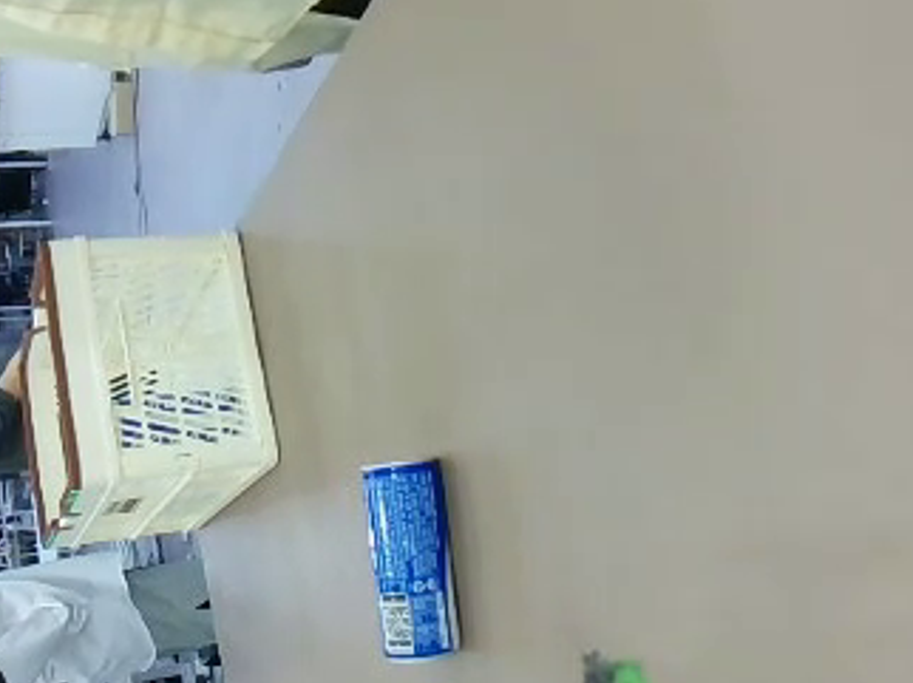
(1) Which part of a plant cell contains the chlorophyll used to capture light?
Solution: The chloroplasts contain the chlorophyll.
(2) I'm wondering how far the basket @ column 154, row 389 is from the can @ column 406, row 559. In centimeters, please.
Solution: Approx. 38.6 centimeters
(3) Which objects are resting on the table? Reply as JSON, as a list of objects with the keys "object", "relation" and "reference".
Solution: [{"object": "cream basket", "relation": "on", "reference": "table"}, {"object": "blue can", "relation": "on", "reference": "table"}]
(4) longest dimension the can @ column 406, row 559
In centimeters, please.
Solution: Approx. 13.3 centimeters
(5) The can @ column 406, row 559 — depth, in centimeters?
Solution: Approx. 66.3 centimeters
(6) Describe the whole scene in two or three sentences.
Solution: The view is turned on its side and shows a plain beige-brown tabletop with a cream plastic basket and a blue can on it. A small blurry green and dark thing shows at the bottom edge. Behind the table there is a pale floor, with a cluttered room and some light-coloured cloth along the left side.
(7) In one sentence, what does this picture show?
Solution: It shows a sideways view of a tabletop holding a cream slotted basket and a blue can, with a cluttered room behind.
